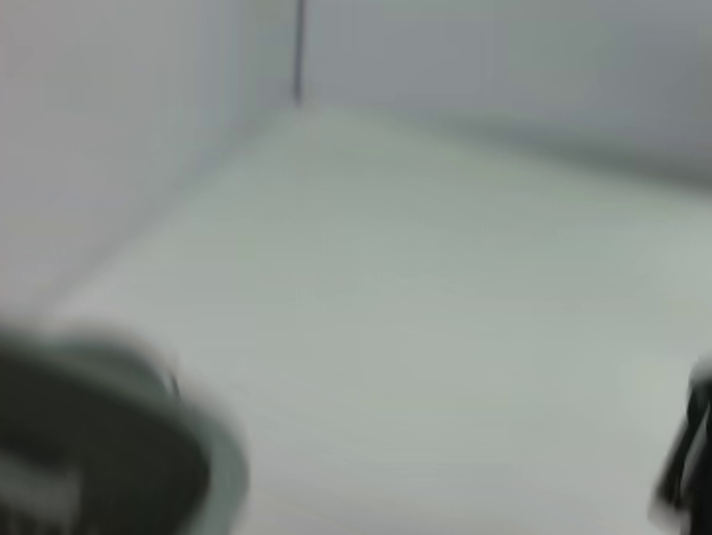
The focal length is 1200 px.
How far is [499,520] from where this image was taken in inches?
21.55

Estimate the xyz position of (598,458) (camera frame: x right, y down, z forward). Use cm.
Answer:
(11.7, 9.2, 58.5)

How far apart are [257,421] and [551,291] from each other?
0.669 ft

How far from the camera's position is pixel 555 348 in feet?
2.152

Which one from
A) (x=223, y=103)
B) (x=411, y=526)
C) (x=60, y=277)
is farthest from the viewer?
(x=223, y=103)

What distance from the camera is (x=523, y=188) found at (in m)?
0.801

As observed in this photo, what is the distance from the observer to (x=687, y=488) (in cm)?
42.0

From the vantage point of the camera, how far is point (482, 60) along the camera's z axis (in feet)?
2.761

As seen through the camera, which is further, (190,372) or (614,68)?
(614,68)

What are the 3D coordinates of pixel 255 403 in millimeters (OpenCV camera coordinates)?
(-50, 68, 605)

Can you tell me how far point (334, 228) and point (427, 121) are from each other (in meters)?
0.167

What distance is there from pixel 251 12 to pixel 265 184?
4.55 inches

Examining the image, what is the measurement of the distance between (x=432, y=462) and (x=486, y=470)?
2.5 centimetres

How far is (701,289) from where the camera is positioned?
2.330ft

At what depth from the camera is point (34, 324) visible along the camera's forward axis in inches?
25.59

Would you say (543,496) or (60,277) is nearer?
(543,496)

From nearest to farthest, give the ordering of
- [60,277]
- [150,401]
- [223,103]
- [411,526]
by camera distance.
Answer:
[150,401] → [411,526] → [60,277] → [223,103]

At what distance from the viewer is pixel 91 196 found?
67.2 cm

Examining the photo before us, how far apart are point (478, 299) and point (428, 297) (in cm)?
2.8

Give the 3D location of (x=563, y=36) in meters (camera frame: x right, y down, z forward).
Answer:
(0.141, -0.158, 0.812)

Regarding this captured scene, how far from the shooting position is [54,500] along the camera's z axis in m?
0.373

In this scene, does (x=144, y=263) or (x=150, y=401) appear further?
(x=144, y=263)

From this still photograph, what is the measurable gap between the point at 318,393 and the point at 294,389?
0.041 feet
